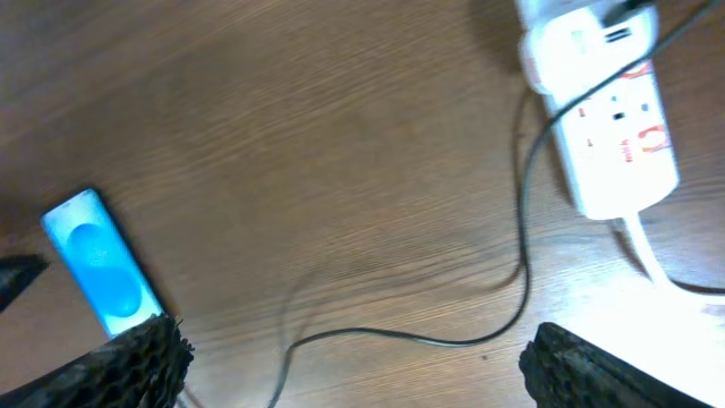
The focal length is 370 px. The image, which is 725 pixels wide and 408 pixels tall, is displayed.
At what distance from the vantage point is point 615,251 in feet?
0.984

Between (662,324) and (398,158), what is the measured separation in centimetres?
26.1

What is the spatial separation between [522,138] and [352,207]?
15.2 cm

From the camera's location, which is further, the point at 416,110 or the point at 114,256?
the point at 114,256

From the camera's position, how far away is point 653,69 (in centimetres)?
27.5

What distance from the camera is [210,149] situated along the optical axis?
1.104 ft

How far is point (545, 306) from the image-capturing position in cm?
31.6

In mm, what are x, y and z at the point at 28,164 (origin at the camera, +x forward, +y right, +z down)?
(368, -334, -38)

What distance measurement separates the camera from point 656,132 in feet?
0.854

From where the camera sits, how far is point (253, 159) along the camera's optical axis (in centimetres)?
33.2

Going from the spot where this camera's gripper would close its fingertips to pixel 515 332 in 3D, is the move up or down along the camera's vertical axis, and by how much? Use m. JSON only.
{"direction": "down", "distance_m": 0.080}

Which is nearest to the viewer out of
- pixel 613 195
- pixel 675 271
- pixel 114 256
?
pixel 613 195

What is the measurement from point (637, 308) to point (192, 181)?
1.334ft

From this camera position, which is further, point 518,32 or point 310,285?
point 310,285

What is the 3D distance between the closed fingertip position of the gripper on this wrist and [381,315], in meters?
0.254

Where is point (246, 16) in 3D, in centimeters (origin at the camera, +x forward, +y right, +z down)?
(31.2, -9.6, -15.9)

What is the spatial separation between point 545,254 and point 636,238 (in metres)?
0.065

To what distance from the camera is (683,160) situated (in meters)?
0.282

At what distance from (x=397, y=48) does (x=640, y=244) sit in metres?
0.244

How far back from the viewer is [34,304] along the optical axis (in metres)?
0.394

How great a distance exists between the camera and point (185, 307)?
0.367 meters

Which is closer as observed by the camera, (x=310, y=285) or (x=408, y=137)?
(x=408, y=137)

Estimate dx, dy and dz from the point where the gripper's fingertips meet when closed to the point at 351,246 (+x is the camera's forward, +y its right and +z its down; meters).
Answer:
(0.237, -0.007, 0.005)

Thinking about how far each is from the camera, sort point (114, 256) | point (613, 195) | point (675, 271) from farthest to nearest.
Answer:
point (114, 256)
point (675, 271)
point (613, 195)

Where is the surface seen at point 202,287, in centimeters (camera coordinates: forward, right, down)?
(36.1, -15.5, 8.3)

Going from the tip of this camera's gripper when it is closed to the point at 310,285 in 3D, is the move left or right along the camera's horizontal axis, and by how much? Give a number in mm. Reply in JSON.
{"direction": "left", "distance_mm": 45}

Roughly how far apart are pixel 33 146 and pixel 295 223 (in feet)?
0.915
